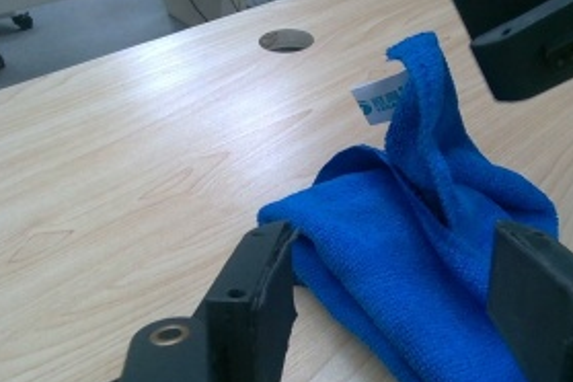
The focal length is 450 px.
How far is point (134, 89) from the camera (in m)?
0.339
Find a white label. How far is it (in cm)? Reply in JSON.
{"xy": [376, 95], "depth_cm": 17.9}
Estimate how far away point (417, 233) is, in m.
0.190
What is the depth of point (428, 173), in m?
0.167
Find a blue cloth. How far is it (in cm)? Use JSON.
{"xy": [401, 208], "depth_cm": 20.0}
